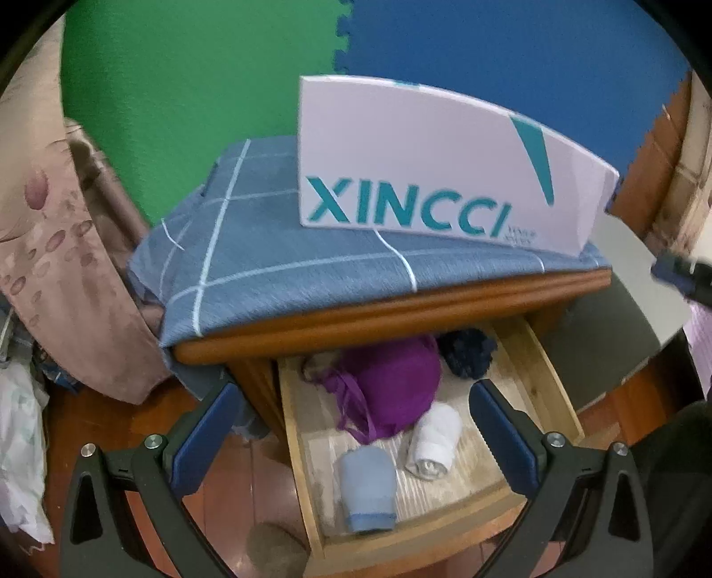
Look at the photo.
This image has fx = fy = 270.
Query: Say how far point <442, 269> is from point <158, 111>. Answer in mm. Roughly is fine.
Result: 595
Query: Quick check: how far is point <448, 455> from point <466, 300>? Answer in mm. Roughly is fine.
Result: 194
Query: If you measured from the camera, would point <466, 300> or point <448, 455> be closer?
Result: point <466, 300>
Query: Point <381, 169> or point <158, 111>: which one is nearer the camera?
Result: point <381, 169>
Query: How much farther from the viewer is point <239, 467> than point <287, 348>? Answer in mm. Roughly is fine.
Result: 318
